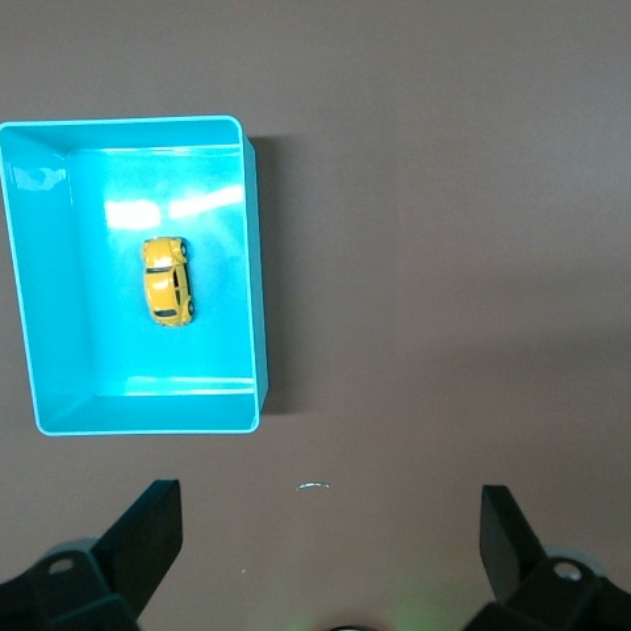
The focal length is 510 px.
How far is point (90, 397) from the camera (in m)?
0.632
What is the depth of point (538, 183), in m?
0.590
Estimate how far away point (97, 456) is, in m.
0.656
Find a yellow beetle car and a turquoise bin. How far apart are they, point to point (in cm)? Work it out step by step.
Yellow beetle car: pixel (166, 276), depth ≈ 58.1 cm
Turquoise bin: pixel (92, 187), depth ≈ 59.7 cm
Gap in the image plane ≈ 14.3 cm
Depth gap = 59.7 - 58.1 = 1.6 cm
Total distance = √(gap in the image plane² + depth gap²) = √(14.3² + 1.6²) = 14.4 cm
